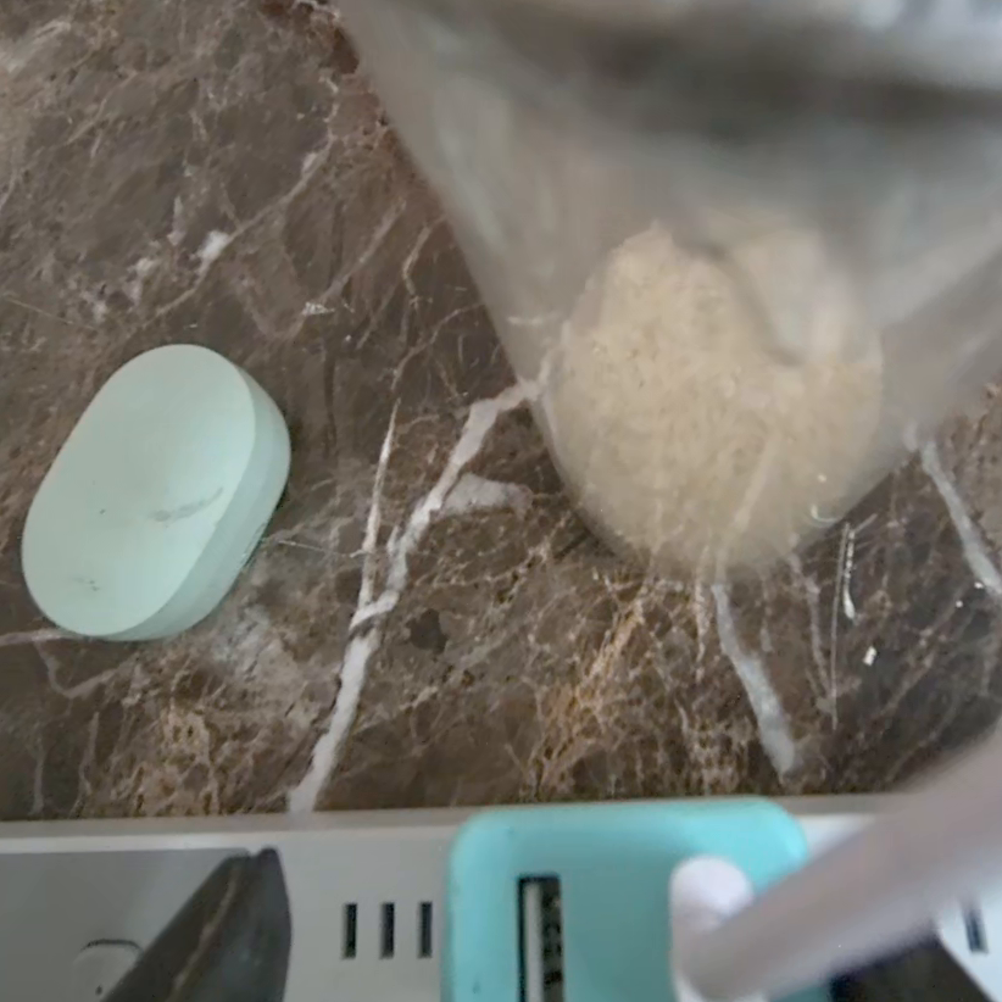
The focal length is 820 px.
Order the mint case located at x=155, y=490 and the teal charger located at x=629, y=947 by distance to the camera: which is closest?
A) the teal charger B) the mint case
A) the teal charger
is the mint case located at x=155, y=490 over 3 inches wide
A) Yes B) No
B) No
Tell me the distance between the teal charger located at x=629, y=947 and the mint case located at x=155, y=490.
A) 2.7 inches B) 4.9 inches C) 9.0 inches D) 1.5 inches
B) 4.9 inches
